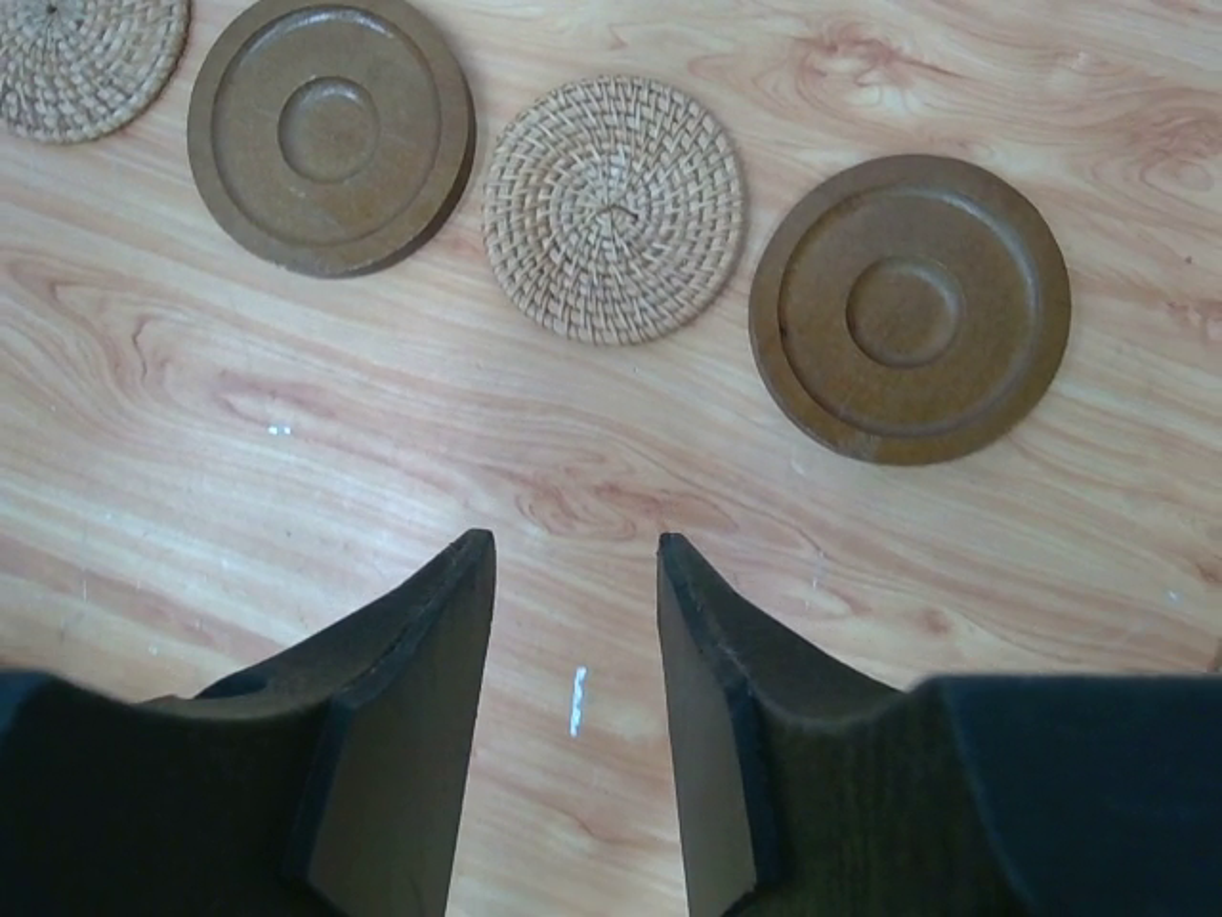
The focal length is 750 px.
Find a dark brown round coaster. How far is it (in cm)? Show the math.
Position in the image: (909, 291)
Endpoints: (751, 309), (1070, 309)
Span in pixels = 1070 − 751 = 319 px
Actual span ≈ 10.9 cm
Depth = focal length × actual span / span in pixels = 750 × 10.9 / 319 = 25.6 cm
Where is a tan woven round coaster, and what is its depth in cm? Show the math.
Position in the image: (613, 195)
Endpoints: (613, 77), (613, 342)
Span in pixels = 342 − 77 = 265 px
Actual span ≈ 9.9 cm
Depth = focal length × actual span / span in pixels = 750 × 9.9 / 265 = 28.0 cm
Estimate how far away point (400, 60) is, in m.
0.28
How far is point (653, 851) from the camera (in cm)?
27.9
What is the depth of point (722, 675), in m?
0.08
